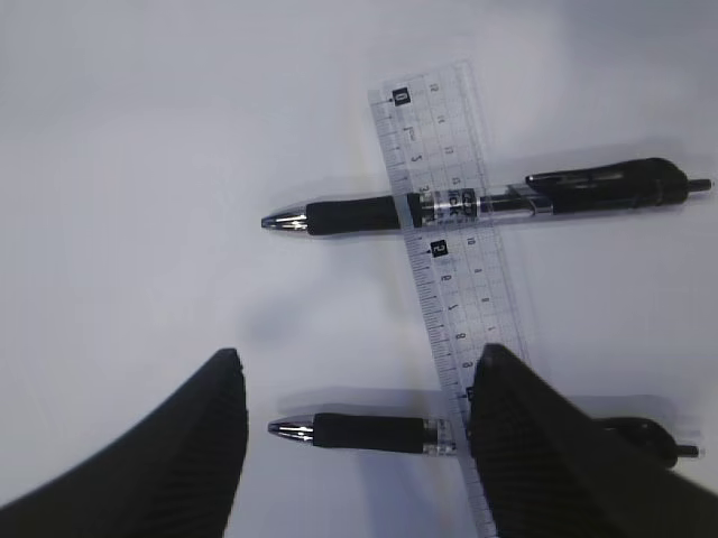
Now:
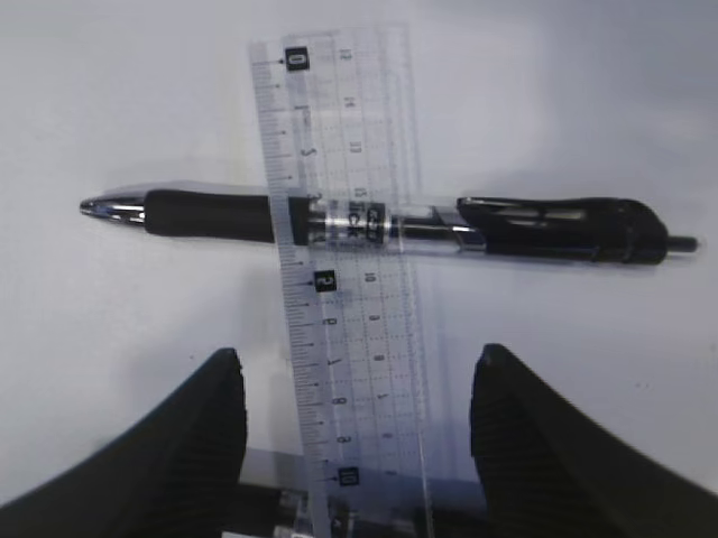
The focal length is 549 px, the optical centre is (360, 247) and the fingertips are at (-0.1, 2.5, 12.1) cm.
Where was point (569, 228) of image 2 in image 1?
[612, 185]
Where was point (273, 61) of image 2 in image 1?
[385, 100]
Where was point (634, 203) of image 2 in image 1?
[658, 160]
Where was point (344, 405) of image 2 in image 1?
[465, 338]
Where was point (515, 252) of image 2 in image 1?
[575, 209]
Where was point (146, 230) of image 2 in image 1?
[309, 233]
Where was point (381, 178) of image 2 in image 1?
[470, 169]
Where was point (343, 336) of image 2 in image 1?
[457, 287]
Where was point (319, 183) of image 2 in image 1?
[426, 179]
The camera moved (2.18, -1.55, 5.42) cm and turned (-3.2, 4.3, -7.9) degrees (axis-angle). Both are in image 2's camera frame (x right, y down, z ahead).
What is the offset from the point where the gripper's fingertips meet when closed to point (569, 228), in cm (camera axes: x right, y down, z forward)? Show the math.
Match in image 1: (612, 185)
Lens distortion: small
With the camera's turn undone = (612, 185) rotated by (3.2, -4.3, 7.9) degrees = (573, 188)
Shift in y = 188 - 228 = -40 px
Pixels from centre = 188 - 247 = -59 px
Depth = (focal length · move down - pixels from centre · move ahead) / shift = (549 · (-1.55) - (-59) · 5.42) / (-40) = (-850.95 - (-319.78)) / (-40) = -531.17 / (-40) = 13.3 cm
Right of the camera = (x - centre x) · depth / focal length = (569 - 360) · 13.3 / 549 = 5.1 cm
Down from the camera = (y - centre y) · depth / focal length = (228 - 247) · 13.3 / 549 = -0.5 cm
Offset = (right, down, depth) - fingertips = (5.1, -0.5, 13.3) - (-0.1, 2.5, 12.1) = (5.2, -3.0, 1.2) cm
Between the fingers? no
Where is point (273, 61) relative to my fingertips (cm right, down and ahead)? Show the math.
Match in image 1: (385, 100)
Lens distortion: small
With the camera's turn undone = (385, 100) rotated by (3.2, -4.3, 7.9) degrees = (366, 69)
Shift in x = 366 - 273 = 93 px
Pixels from centre = 366 - 360 = 6 px
Depth = (focal length · move right - pixels from centre · move ahead) / shift = (549 · 2.18 - 6 · 5.42) / 93 = (1196.82 - 32.52) / 93 = 1164.3 / 93 = 12.5 cm
Right of the camera = (x - centre x) · depth / focal length = (273 - 360) · 12.5 / 549 = -2.0 cm
Down from the camera = (y - centre y) · depth / focal length = (61 - 247) · 12.5 / 549 = -4.2 cm
Offset = (right, down, depth) - fingertips = (-2.0, -4.2, 12.5) - (-0.1, 2.5, 12.1) = (-1.9, -6.7, 0.4) cm
Between the fingers? no
